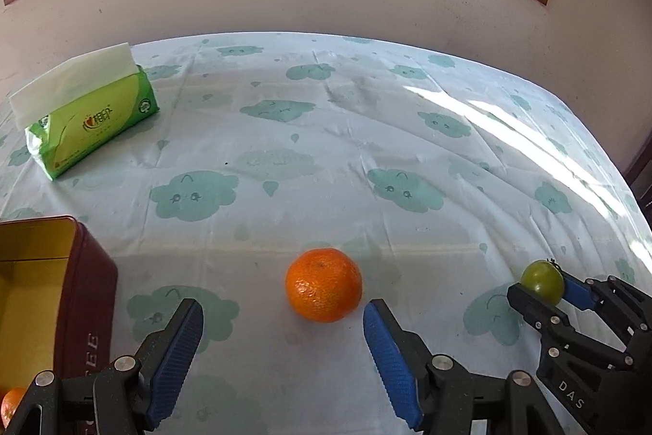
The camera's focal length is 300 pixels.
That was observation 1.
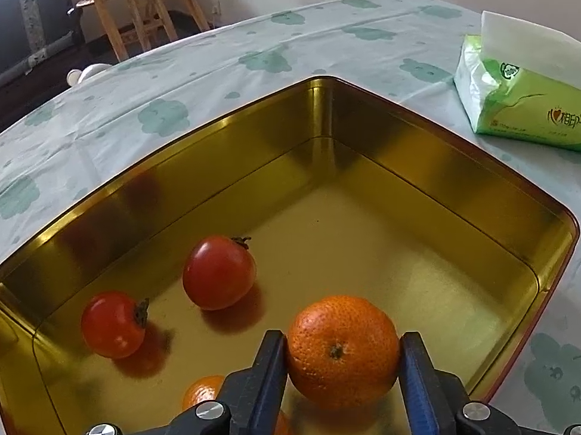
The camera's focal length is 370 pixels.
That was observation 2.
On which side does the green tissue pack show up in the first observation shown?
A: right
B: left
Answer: B
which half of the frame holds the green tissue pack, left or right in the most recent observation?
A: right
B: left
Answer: A
